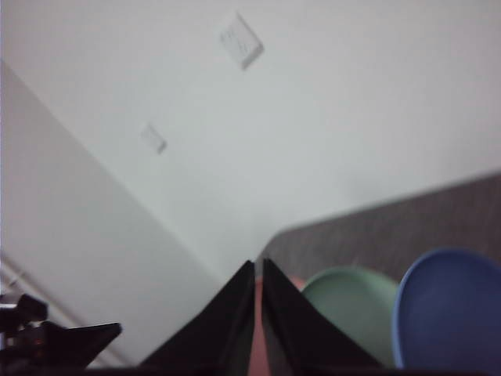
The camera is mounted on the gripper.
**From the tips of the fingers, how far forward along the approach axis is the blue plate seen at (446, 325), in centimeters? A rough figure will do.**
16 centimeters.

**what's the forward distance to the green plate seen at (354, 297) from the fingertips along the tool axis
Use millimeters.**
274 millimeters.

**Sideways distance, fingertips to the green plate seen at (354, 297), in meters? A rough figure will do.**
Right by 0.13 meters.

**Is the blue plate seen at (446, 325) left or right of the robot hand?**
Right.

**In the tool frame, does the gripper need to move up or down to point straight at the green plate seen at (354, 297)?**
Down.

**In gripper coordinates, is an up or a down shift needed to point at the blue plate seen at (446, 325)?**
Down.

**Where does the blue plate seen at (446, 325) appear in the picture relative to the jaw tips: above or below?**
Below.

